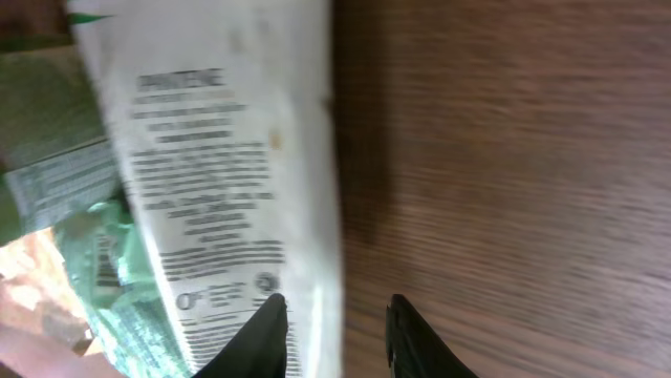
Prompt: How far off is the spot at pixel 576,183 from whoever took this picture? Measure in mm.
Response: 79 mm

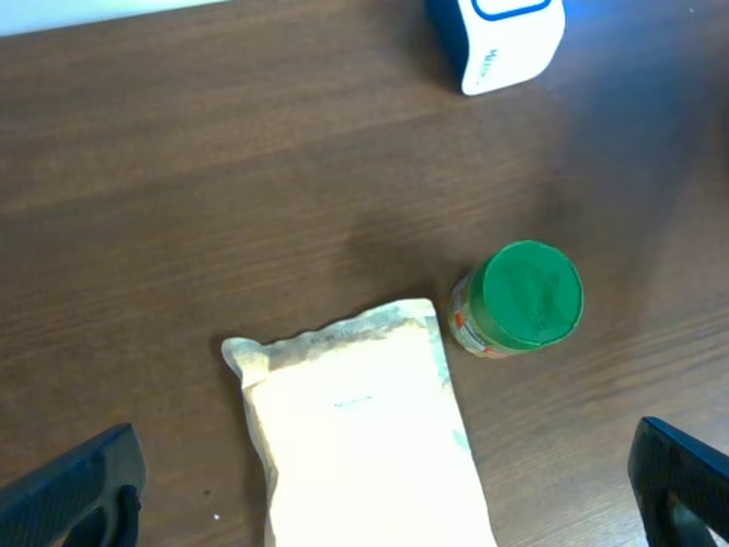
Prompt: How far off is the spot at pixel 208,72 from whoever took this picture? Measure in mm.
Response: 407 mm

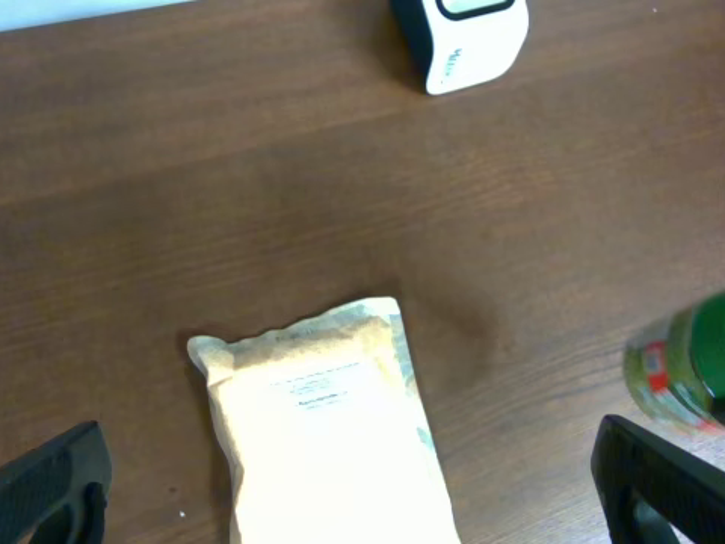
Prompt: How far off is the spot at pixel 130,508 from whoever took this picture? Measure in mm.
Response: 309 mm

